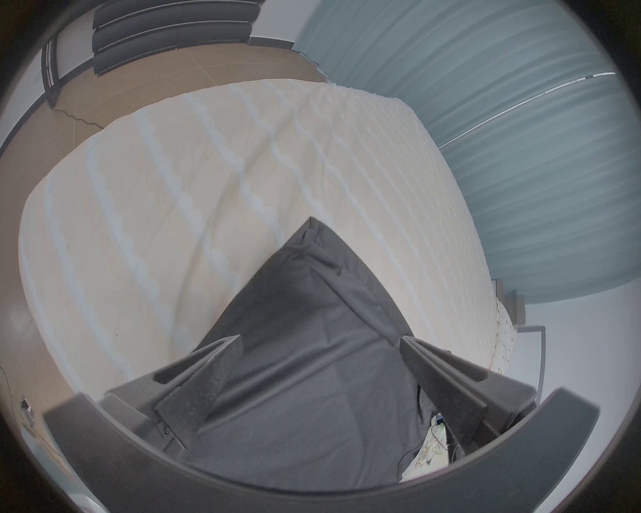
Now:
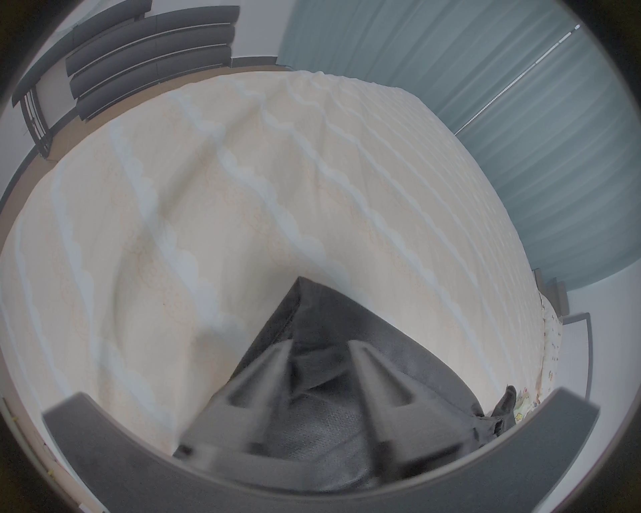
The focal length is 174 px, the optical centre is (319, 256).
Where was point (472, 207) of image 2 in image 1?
[429, 207]
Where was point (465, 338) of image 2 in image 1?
[403, 284]
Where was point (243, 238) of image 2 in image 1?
[286, 193]
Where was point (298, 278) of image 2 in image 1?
[310, 217]
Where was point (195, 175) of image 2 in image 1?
[260, 155]
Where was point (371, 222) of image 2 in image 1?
[349, 199]
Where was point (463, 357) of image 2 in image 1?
[401, 295]
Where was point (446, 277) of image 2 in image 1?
[392, 242]
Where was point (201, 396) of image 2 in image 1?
[257, 264]
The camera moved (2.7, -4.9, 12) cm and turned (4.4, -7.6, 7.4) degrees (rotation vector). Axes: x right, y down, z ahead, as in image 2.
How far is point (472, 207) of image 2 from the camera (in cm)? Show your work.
Match in image 1: (429, 207)
Lens distortion: too large to triangulate
Depth: about 30.7 cm
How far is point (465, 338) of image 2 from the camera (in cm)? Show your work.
Match in image 1: (403, 284)
Lens distortion: too large to triangulate
Depth: about 16.3 cm
